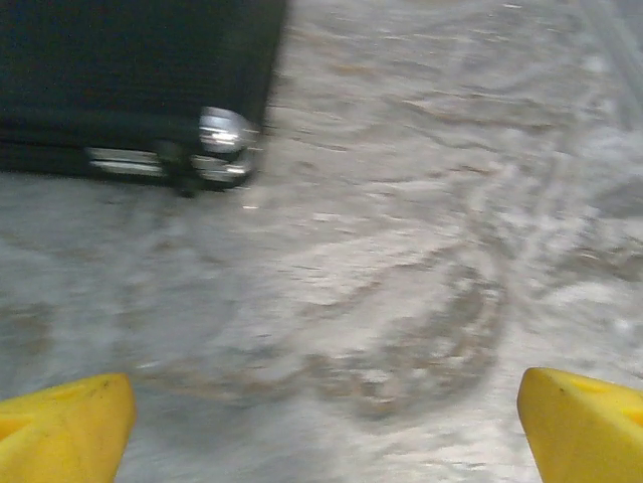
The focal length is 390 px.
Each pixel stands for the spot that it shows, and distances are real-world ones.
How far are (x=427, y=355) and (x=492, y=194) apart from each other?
0.110m

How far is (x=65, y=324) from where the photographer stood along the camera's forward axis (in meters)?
0.214

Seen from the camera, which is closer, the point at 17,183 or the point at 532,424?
the point at 532,424

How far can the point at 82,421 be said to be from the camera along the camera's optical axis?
7.6 centimetres

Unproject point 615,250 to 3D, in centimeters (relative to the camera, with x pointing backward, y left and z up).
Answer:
(-22.9, -17.3, -0.5)

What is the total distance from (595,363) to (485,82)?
19.7 centimetres

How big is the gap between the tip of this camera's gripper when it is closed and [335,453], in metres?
0.116

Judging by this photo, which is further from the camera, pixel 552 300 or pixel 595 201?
pixel 595 201

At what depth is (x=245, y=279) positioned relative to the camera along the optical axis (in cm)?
22.4

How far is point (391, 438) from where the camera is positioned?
191 mm

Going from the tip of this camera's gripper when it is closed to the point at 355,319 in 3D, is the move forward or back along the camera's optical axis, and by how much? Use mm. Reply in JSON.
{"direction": "forward", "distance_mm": 121}

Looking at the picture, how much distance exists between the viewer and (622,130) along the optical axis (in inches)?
10.38

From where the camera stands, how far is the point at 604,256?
0.227 m

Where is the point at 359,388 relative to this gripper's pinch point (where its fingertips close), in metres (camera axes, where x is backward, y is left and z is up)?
(-0.106, -0.017, -0.039)

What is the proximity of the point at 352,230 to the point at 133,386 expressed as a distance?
14.5cm

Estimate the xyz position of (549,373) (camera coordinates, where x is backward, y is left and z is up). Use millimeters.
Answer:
(-85, -49, -29)

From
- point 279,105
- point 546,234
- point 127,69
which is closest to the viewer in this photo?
point 127,69

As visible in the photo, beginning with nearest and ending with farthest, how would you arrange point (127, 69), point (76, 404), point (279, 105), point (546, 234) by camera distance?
point (76, 404), point (127, 69), point (546, 234), point (279, 105)

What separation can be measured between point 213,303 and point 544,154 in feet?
0.751

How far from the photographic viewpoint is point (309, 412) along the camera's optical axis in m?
0.196

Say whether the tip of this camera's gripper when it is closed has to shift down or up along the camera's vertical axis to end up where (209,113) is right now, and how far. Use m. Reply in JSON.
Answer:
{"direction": "up", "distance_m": 0.097}

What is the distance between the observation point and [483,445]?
7.44 inches

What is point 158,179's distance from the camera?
0.225 meters

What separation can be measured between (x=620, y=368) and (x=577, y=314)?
32 mm

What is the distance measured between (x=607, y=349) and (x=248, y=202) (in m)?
0.216

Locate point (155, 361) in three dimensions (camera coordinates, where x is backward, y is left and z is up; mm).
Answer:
(-206, 88, -63)

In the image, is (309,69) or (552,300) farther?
(309,69)
